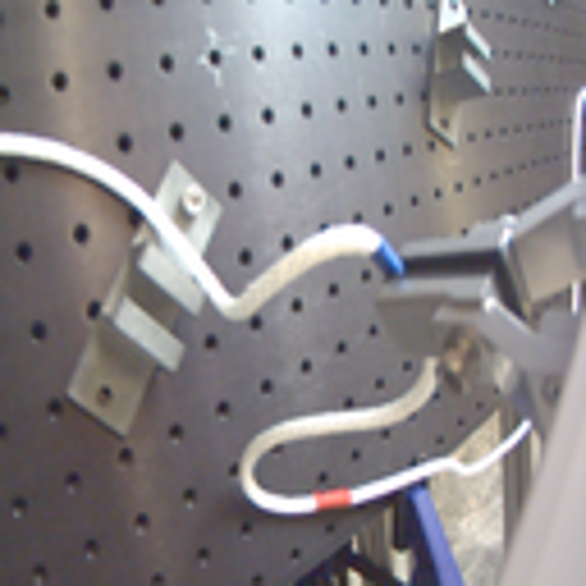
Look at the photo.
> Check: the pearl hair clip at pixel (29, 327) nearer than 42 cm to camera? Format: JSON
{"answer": null}
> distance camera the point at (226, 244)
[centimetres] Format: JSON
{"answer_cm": 22.2}
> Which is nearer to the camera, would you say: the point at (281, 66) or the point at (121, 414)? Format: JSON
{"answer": "point at (121, 414)"}
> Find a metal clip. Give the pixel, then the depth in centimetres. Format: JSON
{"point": [144, 295], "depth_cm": 19.6}
